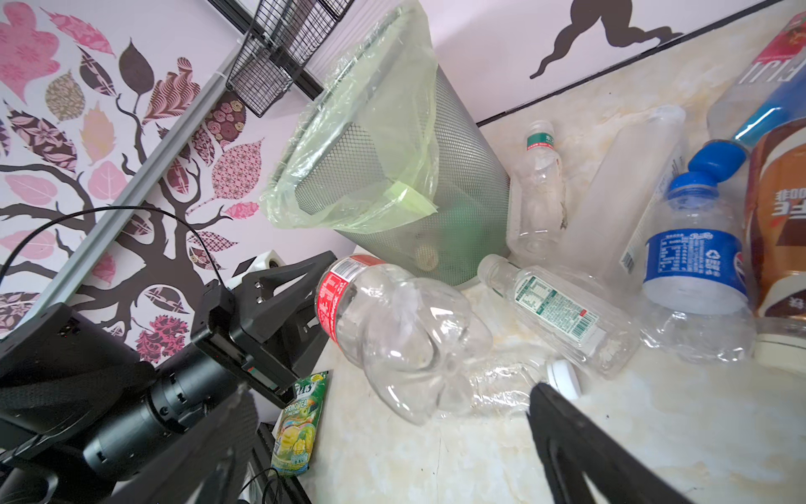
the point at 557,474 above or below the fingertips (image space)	Below
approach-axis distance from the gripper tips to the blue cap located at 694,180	18.5 centimetres
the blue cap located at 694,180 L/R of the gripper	Right
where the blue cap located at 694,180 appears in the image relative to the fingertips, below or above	Above
